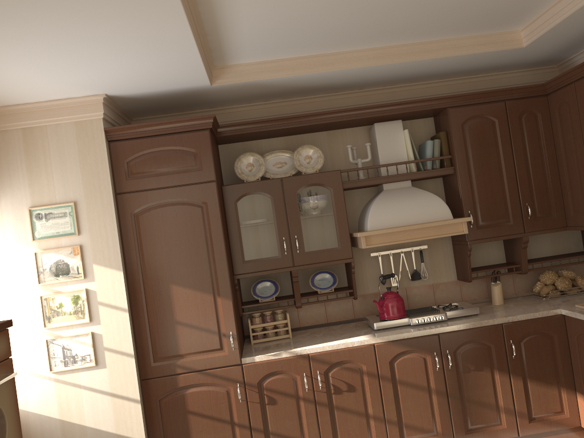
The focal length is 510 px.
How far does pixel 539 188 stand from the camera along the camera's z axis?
3478mm

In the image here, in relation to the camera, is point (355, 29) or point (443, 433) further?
point (443, 433)

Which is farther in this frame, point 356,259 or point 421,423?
point 356,259

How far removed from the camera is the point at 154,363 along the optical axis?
301 cm

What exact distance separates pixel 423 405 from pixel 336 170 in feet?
5.19

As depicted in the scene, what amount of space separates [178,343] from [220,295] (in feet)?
1.24

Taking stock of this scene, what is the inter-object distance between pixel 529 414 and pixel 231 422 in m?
1.83

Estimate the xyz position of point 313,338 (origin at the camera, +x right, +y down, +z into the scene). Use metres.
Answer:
(0.14, 0.78, 3.31)

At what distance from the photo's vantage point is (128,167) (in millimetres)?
3036

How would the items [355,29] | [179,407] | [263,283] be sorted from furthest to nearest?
[263,283] > [179,407] > [355,29]

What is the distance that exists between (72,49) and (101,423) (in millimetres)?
2064

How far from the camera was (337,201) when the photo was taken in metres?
3.39

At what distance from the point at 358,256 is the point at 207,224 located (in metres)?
1.21

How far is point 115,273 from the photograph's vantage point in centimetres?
297

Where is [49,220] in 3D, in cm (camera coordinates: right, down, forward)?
(-141, 1, 295)

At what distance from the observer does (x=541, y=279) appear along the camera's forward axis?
3.56m

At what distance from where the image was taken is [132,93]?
301cm

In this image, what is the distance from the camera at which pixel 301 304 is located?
343cm

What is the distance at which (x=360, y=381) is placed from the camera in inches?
121

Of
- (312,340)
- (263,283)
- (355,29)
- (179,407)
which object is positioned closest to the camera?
(355,29)

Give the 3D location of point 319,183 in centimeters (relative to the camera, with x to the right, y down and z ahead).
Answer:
(18, -24, 339)

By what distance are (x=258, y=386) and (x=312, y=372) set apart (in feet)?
1.11
